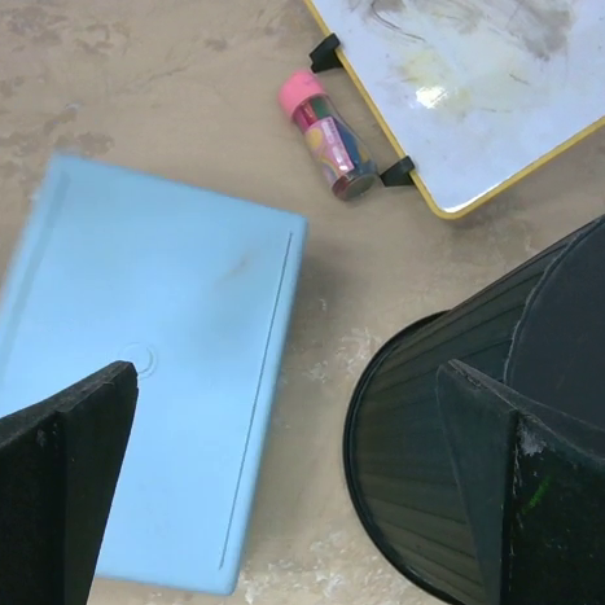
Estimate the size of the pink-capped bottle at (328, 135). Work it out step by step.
Actual size ~ 12.9 cm
Edge pixels: (292, 75), (362, 192)
Size in the image = sqrt((362 - 292)**2 + (192 - 75)**2) = 136 px
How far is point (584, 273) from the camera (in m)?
0.176
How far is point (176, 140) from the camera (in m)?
0.495
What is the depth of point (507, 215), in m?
0.470
